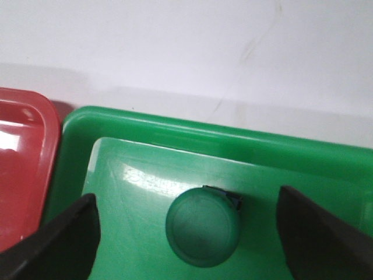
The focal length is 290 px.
How wide does the hand have to open to take the green cap at (204,226)?

0.038 m.

From where this photo was taken, how far away is the green cap at (204,226)?

0.145 m.

